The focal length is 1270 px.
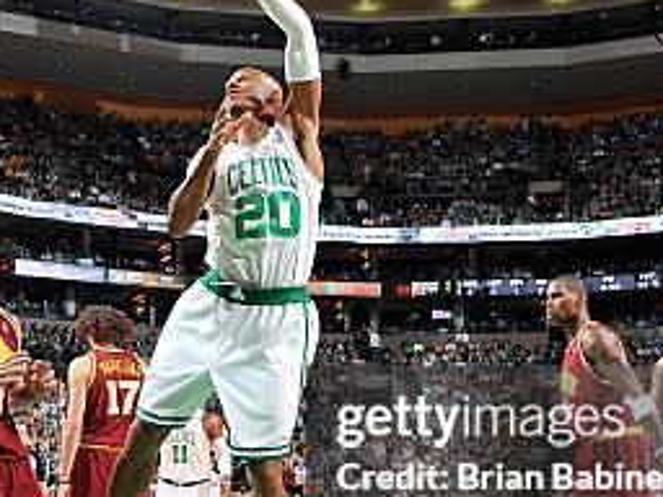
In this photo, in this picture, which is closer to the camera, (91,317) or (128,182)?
(91,317)

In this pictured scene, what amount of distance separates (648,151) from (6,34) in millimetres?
22687

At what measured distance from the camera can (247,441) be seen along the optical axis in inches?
215

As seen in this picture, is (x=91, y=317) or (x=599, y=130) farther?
(x=599, y=130)

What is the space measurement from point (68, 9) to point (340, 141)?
1213cm

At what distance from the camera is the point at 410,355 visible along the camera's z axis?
4402cm

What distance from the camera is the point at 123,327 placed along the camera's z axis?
28.6 feet

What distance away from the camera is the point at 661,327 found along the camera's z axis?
44.9 meters

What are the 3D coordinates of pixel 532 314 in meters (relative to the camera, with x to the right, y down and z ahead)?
(7.26, 2.43, 47.97)

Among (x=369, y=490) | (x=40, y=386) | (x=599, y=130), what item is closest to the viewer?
(x=40, y=386)

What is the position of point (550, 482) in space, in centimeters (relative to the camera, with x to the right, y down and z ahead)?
(508, 551, 3075)

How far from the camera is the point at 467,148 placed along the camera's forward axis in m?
48.1

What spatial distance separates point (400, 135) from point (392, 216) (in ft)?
14.1

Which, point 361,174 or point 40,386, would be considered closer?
point 40,386

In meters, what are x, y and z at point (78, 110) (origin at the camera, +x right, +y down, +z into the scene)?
(-9.21, -5.08, 45.89)

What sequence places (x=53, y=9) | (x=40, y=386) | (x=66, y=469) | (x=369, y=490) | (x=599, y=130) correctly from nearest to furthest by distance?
1. (x=40, y=386)
2. (x=66, y=469)
3. (x=369, y=490)
4. (x=53, y=9)
5. (x=599, y=130)

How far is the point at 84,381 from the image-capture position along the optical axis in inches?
336

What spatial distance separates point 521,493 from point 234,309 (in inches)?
1057

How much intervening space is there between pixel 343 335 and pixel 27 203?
1295 centimetres

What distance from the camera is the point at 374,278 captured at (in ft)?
155

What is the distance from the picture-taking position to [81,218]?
40.9m

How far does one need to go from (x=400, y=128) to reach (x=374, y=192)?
454cm

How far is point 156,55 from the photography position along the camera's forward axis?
42.2 meters
